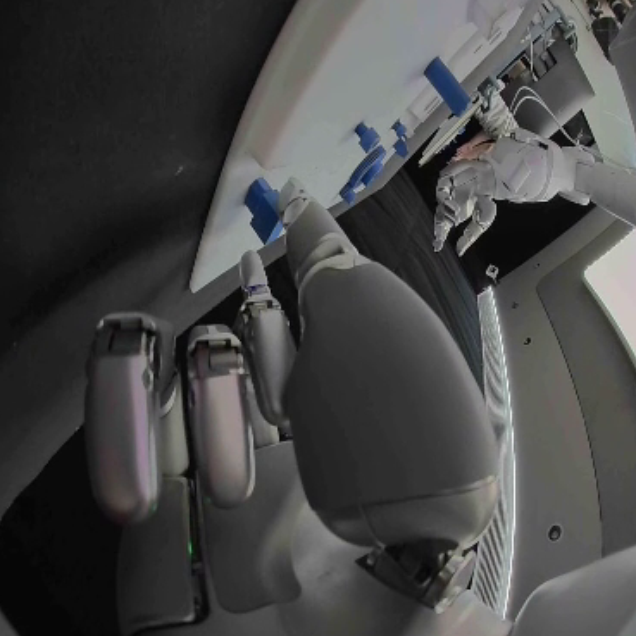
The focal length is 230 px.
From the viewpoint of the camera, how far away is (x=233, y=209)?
12.6 cm

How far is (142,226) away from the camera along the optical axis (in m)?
0.080

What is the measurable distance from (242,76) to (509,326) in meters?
2.866

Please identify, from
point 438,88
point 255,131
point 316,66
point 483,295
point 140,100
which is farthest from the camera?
point 483,295

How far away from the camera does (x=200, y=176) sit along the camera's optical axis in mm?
90

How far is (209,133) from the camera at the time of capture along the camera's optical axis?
74mm

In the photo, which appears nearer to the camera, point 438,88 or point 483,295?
point 438,88

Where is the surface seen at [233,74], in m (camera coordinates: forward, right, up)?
(0.060, -0.029, 0.067)

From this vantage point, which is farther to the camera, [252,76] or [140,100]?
[252,76]

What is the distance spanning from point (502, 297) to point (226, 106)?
129.79 inches

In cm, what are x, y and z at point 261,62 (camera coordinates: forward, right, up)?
(6.4, -2.1, 7.5)

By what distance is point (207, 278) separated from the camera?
17.5cm

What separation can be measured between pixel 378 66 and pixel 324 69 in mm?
43

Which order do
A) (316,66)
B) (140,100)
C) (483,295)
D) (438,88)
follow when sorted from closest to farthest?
(140,100) < (316,66) < (438,88) < (483,295)

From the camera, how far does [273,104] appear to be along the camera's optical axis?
0.073m

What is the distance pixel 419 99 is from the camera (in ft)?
0.618

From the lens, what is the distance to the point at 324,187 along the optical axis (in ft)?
0.712

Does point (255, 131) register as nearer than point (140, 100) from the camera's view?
No

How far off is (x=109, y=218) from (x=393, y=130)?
0.270 m

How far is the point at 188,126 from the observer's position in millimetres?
64

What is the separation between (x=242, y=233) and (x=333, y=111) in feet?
0.323

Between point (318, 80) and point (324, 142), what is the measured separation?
5.7cm

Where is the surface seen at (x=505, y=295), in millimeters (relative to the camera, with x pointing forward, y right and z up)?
(2340, 2334, 193)
